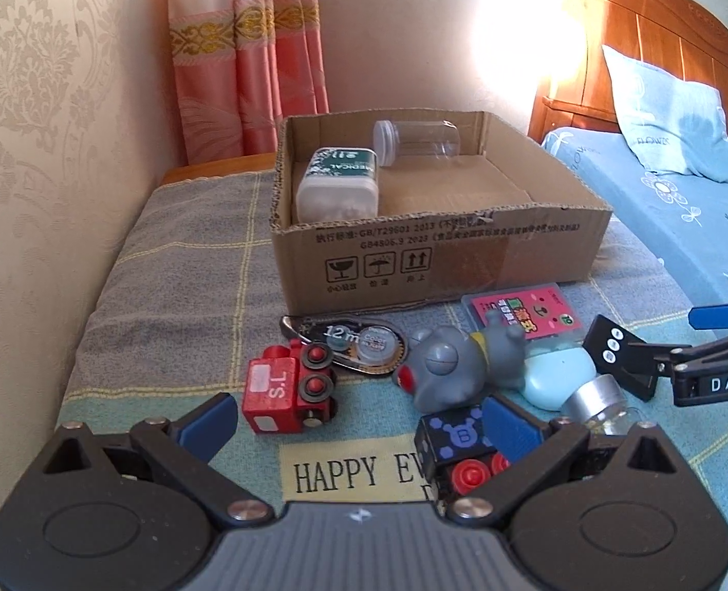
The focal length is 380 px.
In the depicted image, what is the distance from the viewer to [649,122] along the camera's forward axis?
818 mm

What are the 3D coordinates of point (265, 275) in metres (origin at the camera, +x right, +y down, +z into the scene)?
(-0.079, -0.016, 0.304)

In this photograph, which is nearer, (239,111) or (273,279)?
(273,279)

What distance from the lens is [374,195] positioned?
0.287 metres

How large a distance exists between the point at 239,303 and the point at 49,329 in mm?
162

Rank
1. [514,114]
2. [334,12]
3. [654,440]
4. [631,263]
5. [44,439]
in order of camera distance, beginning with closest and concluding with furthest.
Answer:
[654,440] → [44,439] → [631,263] → [334,12] → [514,114]

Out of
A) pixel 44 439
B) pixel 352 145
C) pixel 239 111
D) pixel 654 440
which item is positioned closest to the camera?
pixel 654 440

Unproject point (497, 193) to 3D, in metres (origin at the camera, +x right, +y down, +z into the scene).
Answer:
(0.135, -0.104, 0.364)

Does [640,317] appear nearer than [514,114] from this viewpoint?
Yes

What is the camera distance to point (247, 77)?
0.482m

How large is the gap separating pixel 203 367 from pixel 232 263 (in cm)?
10.4

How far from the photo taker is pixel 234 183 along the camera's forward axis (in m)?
0.407

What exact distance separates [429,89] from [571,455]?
1201mm

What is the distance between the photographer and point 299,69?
0.643 metres

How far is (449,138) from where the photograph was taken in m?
0.405

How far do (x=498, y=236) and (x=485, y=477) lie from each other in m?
0.154

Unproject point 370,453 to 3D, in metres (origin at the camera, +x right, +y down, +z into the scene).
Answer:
(0.004, 0.087, 0.199)

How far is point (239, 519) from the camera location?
5.5cm

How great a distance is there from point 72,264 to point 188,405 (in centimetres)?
18.1

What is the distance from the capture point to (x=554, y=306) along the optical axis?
0.875 feet

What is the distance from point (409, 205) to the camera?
349 mm

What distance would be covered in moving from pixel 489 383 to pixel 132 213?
421mm

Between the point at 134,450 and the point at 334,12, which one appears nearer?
the point at 134,450
